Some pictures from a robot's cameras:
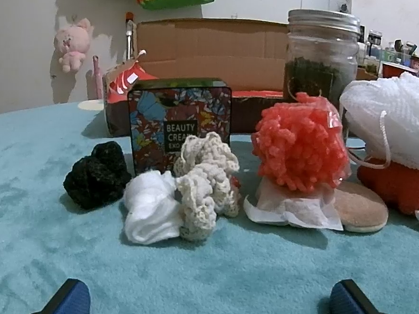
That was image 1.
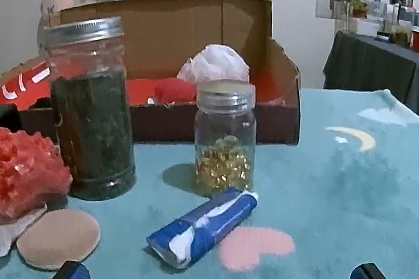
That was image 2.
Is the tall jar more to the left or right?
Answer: left
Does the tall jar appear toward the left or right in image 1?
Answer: right
